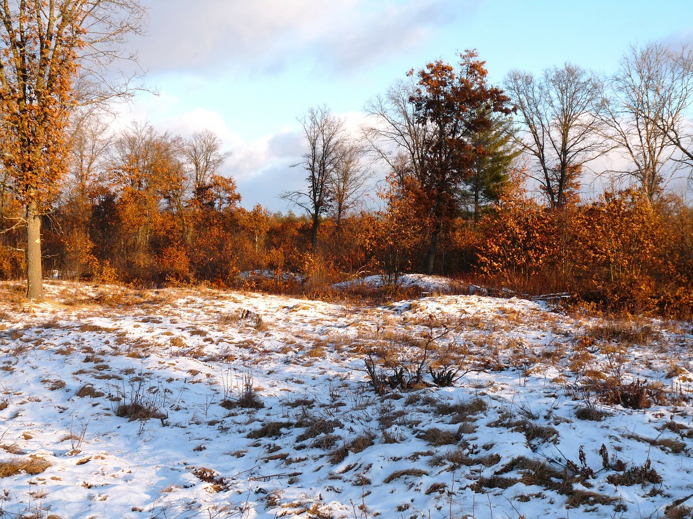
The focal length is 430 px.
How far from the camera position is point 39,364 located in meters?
6.79

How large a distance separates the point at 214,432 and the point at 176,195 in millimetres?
31752

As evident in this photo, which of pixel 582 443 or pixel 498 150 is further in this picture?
pixel 498 150

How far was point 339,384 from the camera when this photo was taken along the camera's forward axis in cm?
618

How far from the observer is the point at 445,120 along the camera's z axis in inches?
827

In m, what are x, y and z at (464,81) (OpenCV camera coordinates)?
(5.67, -8.57, 20.64)

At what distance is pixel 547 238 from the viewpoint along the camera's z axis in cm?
1531

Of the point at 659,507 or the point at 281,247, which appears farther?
the point at 281,247

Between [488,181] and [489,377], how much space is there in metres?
28.5

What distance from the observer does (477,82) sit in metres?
20.8

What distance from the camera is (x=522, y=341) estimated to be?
7750 mm

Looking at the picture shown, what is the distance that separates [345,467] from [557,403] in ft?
8.00

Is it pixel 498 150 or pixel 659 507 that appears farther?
pixel 498 150

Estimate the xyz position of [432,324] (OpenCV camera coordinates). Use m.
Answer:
(1.93, 1.47, 9.63)

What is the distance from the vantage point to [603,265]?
38.8 feet

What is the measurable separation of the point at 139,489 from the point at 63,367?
414 cm

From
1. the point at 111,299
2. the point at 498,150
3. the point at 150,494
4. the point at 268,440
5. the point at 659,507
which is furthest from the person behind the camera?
the point at 498,150

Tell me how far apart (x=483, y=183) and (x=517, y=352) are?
2716 centimetres

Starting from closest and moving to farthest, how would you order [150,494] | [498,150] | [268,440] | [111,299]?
1. [150,494]
2. [268,440]
3. [111,299]
4. [498,150]

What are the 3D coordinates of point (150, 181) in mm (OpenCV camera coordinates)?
(-14505, -5742, 31656)

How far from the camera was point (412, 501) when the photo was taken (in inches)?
128

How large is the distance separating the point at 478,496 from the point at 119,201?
28.3m

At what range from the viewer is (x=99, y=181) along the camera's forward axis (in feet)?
89.2
